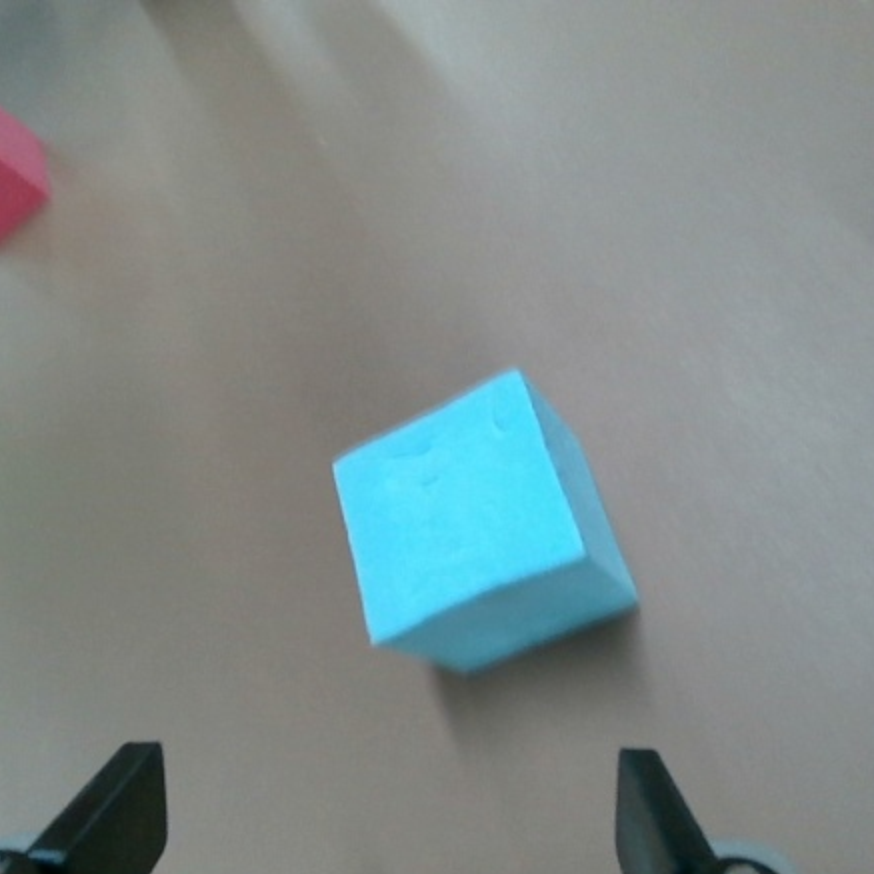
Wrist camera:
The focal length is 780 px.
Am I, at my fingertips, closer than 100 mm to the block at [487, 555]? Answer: Yes.
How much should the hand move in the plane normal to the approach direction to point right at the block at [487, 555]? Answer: Right: 21 mm and up: 38 mm.
